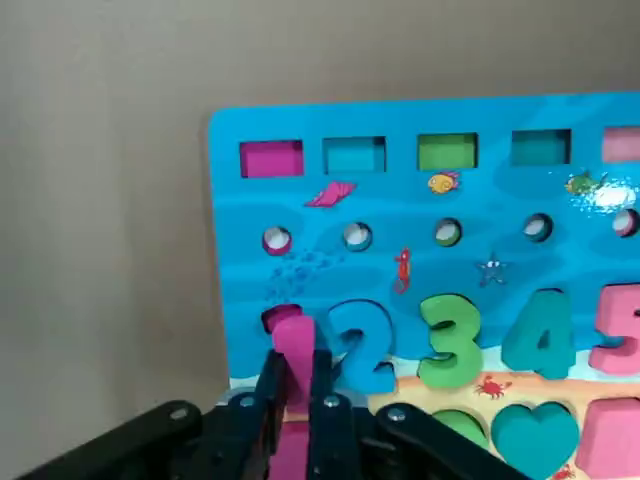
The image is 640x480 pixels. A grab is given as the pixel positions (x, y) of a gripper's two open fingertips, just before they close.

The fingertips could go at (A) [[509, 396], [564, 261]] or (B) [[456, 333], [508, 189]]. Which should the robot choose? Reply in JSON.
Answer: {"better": "A", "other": "misses"}

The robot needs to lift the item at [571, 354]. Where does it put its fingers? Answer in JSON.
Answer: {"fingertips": [[540, 390], [549, 272]]}

